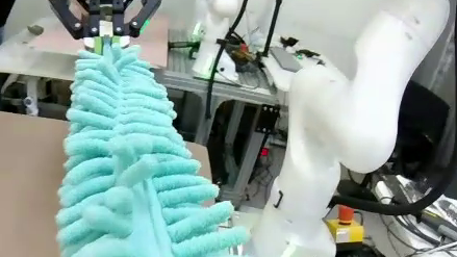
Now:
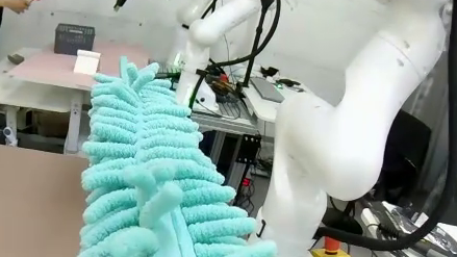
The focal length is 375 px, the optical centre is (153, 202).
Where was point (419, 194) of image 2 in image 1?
[435, 169]
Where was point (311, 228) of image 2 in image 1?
[325, 198]
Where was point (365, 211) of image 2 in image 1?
[380, 184]
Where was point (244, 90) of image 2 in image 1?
[263, 59]
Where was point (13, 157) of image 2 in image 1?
[35, 127]
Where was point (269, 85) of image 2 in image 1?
[288, 56]
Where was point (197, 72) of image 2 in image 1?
[217, 41]
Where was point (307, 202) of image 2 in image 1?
[321, 173]
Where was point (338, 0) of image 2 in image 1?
out of view
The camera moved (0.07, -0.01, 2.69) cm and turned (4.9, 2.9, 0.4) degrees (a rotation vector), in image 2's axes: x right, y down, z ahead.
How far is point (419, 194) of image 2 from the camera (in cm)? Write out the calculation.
Match in image 1: (435, 169)
Lens distortion: too large to triangulate
Depth: about 257.3 cm
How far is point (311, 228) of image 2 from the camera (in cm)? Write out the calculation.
Match in image 1: (325, 198)
Lens distortion: too large to triangulate
Depth: about 60.9 cm
